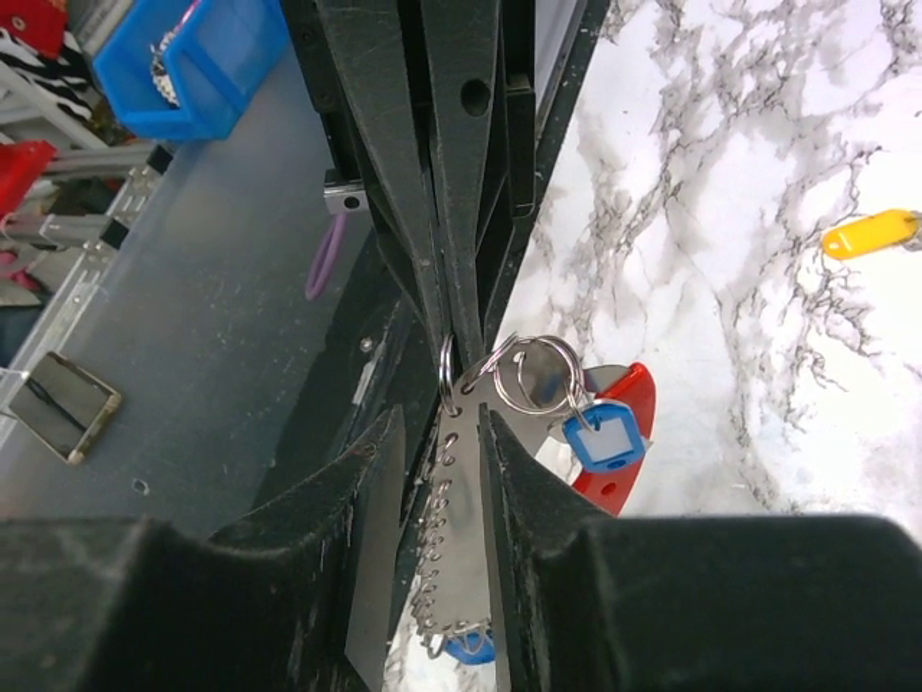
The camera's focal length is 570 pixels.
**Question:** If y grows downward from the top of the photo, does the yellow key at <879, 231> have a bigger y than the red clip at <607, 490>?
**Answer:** No.

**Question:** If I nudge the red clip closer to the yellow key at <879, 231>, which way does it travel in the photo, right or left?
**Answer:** Right.

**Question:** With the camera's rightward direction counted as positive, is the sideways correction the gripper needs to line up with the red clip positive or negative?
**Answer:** Positive.

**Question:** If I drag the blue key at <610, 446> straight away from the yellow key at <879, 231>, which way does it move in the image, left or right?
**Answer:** Left.

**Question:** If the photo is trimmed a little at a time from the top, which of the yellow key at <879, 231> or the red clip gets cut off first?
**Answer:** The yellow key.

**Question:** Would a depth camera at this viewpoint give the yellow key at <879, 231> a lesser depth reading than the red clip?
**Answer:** No.

